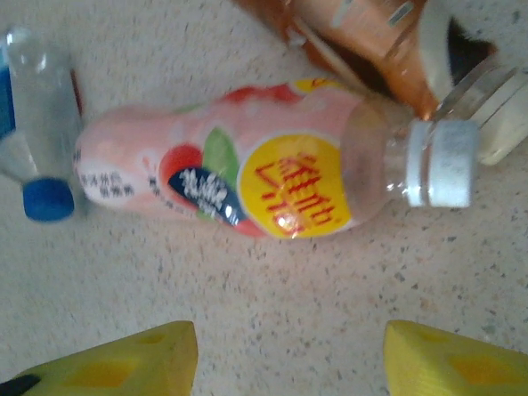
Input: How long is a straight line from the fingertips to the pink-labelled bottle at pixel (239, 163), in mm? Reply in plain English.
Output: The separation between the fingertips and the pink-labelled bottle at pixel (239, 163) measures 66 millimetres.
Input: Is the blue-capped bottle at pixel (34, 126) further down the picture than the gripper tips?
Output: No.
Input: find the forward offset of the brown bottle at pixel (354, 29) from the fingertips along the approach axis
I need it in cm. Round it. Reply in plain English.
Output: In the pointing direction, the distance still to close between the jaws and the brown bottle at pixel (354, 29) is 8 centimetres.
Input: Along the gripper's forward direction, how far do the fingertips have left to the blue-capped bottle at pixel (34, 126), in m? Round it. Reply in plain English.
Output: In the pointing direction, the distance still to close between the jaws and the blue-capped bottle at pixel (34, 126) is 0.18 metres.
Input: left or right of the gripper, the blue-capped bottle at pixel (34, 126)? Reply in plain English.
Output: Relative to my fingers, the blue-capped bottle at pixel (34, 126) is on my left.
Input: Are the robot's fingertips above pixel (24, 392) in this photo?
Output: Yes.
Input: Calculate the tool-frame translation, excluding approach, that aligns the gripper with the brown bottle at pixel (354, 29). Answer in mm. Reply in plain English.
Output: The alignment correction needed for the brown bottle at pixel (354, 29) in the tool frame is 26 millimetres to the right and 76 millimetres up.
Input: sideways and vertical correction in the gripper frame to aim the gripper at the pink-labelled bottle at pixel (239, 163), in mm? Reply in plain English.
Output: In the gripper's frame, pointing the fingers straight at the pink-labelled bottle at pixel (239, 163) calls for a shift of 18 millimetres to the left and 30 millimetres up.
